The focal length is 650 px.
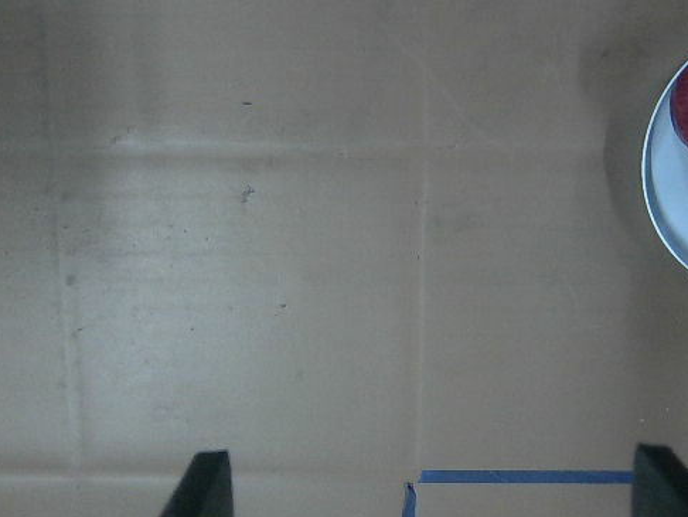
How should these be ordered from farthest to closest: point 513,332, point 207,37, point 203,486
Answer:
point 513,332, point 207,37, point 203,486

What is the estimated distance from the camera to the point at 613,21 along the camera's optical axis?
1.342ft

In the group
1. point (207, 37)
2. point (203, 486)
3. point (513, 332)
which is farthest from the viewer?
point (513, 332)

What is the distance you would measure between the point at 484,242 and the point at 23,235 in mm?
315

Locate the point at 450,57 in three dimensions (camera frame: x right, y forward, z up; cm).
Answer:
(7.0, 42.0, 13.2)

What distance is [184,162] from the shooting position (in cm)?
44.4

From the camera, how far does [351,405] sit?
1.553 ft

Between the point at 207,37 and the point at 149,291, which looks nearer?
the point at 207,37

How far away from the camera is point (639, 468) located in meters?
0.141

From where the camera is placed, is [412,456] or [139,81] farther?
[412,456]

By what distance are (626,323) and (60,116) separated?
411 millimetres

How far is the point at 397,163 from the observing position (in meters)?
0.436

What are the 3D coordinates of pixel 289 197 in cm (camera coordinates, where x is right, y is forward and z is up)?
(-3.7, 44.5, 4.1)

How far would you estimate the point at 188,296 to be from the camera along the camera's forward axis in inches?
18.23

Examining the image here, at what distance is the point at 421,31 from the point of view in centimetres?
41.8

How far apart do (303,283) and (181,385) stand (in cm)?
11.4

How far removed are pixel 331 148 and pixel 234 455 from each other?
232 mm

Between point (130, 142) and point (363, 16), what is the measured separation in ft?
0.575

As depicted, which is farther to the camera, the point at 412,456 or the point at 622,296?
the point at 412,456

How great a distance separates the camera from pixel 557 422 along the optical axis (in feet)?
1.537

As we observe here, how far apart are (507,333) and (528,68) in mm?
182

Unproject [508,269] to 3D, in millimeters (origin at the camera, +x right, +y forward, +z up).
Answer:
(114, 447, -8)

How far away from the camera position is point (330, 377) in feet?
1.541
